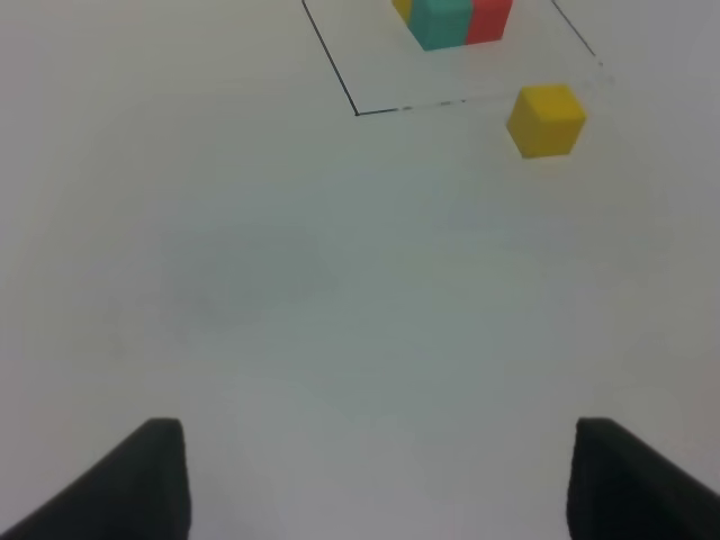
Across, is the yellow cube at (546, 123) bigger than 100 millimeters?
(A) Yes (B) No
B
